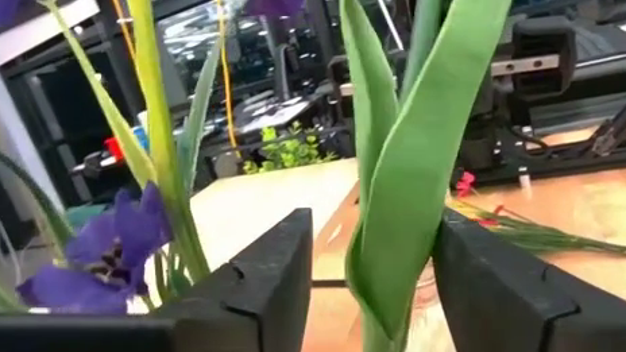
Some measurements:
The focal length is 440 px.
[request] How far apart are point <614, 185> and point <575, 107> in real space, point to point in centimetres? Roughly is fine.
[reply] 36 cm
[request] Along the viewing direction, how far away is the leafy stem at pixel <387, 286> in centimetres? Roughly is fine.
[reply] 11 cm
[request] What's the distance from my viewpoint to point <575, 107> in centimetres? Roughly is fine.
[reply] 81 cm
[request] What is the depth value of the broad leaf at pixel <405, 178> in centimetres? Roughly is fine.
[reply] 10 cm
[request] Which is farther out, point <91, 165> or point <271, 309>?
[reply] point <91, 165>
